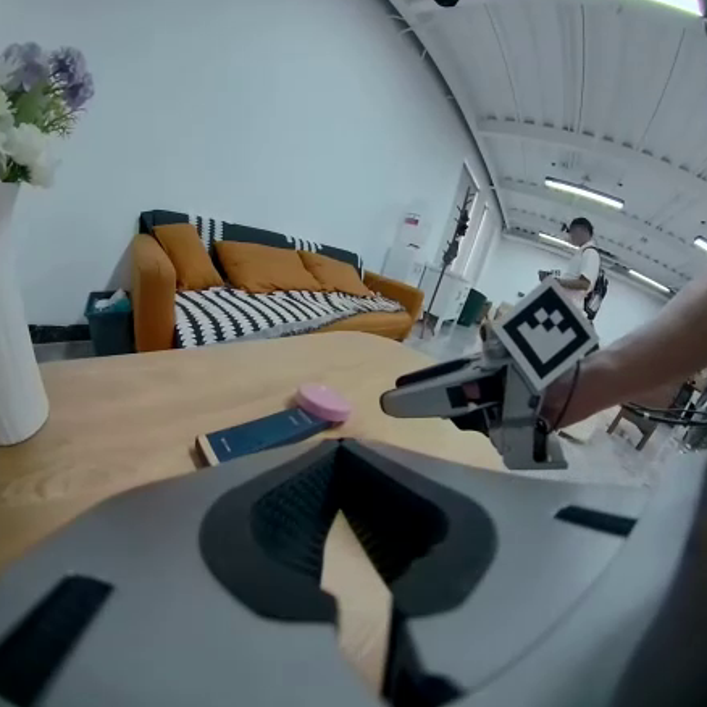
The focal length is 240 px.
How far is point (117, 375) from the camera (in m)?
0.264
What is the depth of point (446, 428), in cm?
37.8
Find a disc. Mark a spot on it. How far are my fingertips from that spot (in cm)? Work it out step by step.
Where the fingertips would meet: at (351, 435), depth ≈ 11.0 cm
Disc: at (323, 404), depth ≈ 30.5 cm
Forward = object depth - fingertip depth = 30.5 - 11.0 = 19.5 cm
Right of the fingertips ≈ -2.2 cm
Down from the fingertips ≈ 5.1 cm
Total distance = √(forward² + right² + down²) = √(19.5² + (-2.2)² + 5.1²) = 20.3 cm
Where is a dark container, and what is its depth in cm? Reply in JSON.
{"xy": [108, 317], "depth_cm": 67.4}
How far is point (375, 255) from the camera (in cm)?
218.3
